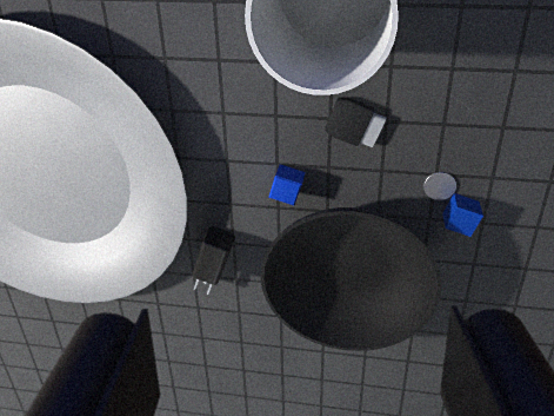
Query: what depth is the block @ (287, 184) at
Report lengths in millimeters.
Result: Approx. 401 mm.
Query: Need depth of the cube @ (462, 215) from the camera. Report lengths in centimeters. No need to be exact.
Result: Approx. 39 cm.
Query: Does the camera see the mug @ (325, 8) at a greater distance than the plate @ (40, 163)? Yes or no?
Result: No.
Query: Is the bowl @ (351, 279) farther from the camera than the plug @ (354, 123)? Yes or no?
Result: Yes.
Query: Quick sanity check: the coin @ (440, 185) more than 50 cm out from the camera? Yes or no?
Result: No.
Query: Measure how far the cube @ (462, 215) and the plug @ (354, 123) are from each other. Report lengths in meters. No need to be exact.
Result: Approx. 0.11 m.
